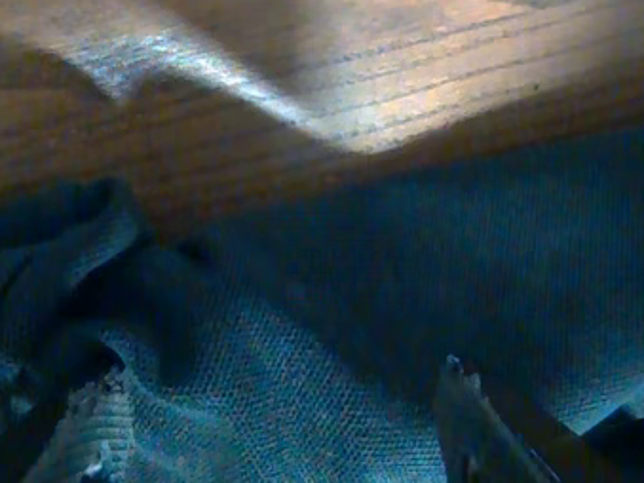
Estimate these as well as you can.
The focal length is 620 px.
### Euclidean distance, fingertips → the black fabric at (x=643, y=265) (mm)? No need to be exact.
82 mm, roughly.

